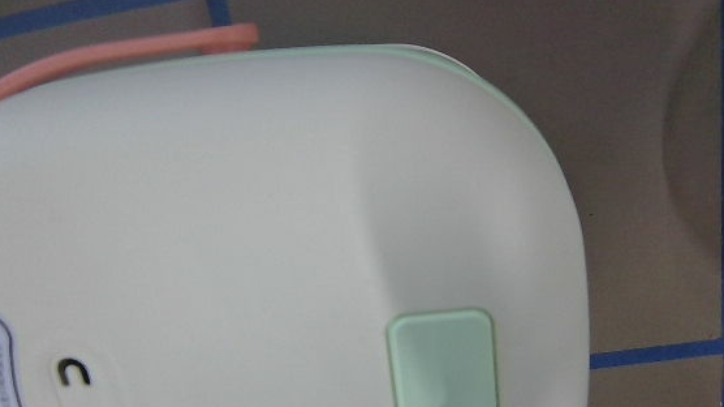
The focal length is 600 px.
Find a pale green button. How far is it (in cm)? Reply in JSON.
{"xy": [443, 369], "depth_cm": 14.7}
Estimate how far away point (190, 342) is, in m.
0.15
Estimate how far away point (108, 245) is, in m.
0.14
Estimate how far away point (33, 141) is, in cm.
13.9
